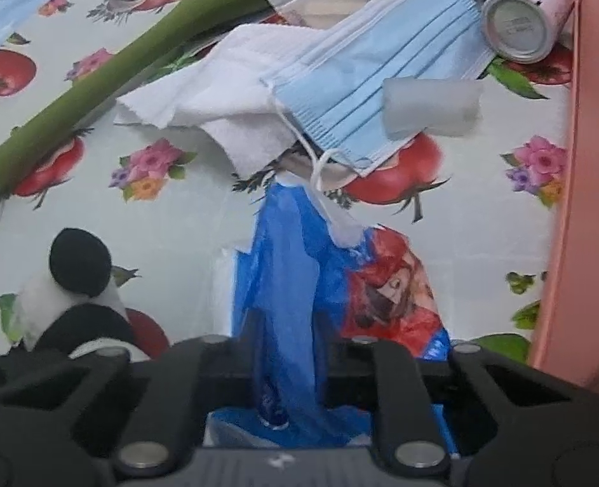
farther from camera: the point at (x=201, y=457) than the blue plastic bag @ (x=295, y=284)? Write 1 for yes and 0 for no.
0
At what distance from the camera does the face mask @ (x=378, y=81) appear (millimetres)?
297
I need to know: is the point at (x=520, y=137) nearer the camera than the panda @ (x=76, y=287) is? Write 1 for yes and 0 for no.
0
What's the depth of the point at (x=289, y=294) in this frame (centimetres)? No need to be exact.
14
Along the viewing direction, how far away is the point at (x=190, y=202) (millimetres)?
278
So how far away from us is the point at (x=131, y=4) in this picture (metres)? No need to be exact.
0.46
